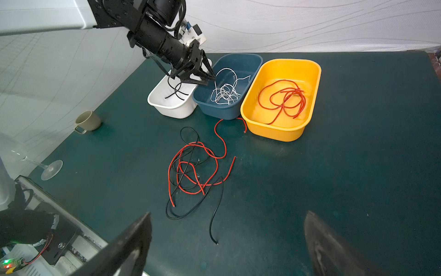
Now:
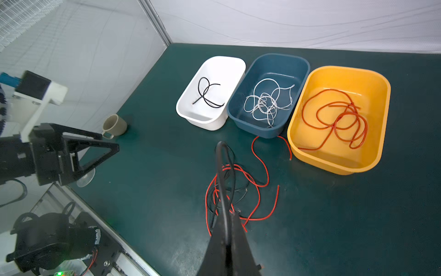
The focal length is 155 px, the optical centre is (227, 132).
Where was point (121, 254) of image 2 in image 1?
[79, 237]
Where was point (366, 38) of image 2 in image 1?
[309, 41]
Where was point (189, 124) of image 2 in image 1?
[160, 115]
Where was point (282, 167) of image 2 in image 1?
[240, 142]
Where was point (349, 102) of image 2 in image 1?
[296, 87]
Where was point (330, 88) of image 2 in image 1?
[281, 79]
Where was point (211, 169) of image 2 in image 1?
[177, 150]
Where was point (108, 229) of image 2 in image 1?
[67, 215]
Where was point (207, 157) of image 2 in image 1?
[175, 141]
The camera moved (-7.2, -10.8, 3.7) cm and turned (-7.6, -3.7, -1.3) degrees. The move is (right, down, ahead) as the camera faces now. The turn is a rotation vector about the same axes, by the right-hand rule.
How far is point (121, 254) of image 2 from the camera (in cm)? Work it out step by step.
Match in image 1: (79, 237)
Lens distortion: small, but non-square pixels can throw off triangulation
Depth by eye ≈ 38.1 cm
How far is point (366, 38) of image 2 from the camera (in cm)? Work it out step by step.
Match in image 1: (309, 41)
Lens distortion: small, but non-square pixels can throw off triangulation
Depth by eye ≈ 46.3 cm
